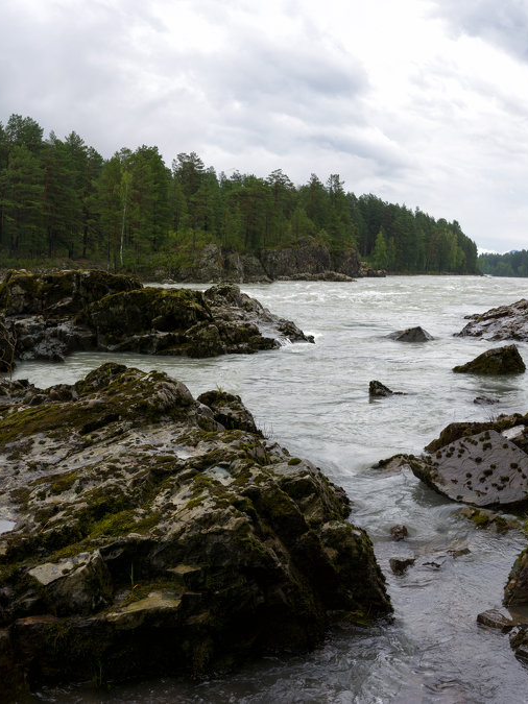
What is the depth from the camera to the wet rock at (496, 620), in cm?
547.5
